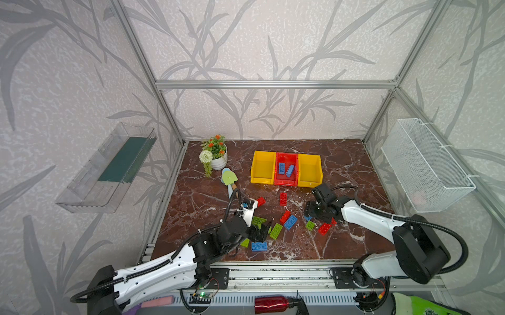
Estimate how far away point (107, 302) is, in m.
0.411
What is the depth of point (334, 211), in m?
0.644
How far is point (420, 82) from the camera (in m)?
0.847
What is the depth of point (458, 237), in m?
0.418
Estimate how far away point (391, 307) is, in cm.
68.8
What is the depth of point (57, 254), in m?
0.534
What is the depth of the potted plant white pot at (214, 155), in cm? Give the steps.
Opposite edges: (200, 160), (227, 150)
Actual span ~ 14.8 cm
Apparent span = sqrt((227 - 200)**2 + (160 - 150)**2) = 29 px
Focal length ~ 190 px
Depth = focal length * actual span / apparent span = 190 * 14.8 / 29 = 97.0 cm
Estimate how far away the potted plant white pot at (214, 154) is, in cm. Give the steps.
Opposite edges: (208, 139), (219, 170)
Actual span ~ 17.5 cm
Apparent span = sqrt((219 - 208)**2 + (170 - 139)**2) = 33 px
Depth = focal length * actual span / apparent span = 190 * 17.5 / 33 = 100.8 cm
